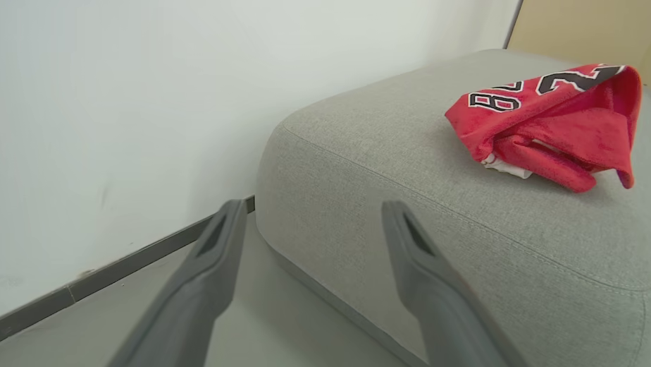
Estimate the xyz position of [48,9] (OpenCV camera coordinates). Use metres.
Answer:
(-0.369, -0.233, 0.438)

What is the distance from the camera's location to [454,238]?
401 mm

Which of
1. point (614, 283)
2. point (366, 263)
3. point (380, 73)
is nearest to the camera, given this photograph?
point (614, 283)

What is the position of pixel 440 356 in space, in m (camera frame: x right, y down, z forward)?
(0.025, 0.037, 0.072)

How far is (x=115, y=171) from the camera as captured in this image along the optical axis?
602 millimetres

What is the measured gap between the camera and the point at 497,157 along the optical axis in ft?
1.38

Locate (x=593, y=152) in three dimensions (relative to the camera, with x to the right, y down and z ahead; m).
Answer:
(0.299, -0.035, 0.376)

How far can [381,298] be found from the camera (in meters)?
0.49

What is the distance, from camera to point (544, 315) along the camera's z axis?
1.160ft

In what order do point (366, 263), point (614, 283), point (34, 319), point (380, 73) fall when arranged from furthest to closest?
point (380, 73) → point (34, 319) → point (366, 263) → point (614, 283)

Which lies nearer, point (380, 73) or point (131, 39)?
point (131, 39)

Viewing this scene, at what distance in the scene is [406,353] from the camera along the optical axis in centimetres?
52.1

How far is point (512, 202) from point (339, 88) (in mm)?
655

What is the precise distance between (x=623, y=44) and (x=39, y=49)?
5.533 feet

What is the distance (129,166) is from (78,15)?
25.5 centimetres

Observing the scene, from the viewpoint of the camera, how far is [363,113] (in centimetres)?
55.6

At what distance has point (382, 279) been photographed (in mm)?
472

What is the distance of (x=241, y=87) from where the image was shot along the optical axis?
71.9 centimetres

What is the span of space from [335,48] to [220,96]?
346 mm

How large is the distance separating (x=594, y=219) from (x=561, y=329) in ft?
0.42

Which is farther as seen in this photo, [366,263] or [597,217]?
[366,263]

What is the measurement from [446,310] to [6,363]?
2.497 ft

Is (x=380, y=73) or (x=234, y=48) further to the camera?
(x=380, y=73)
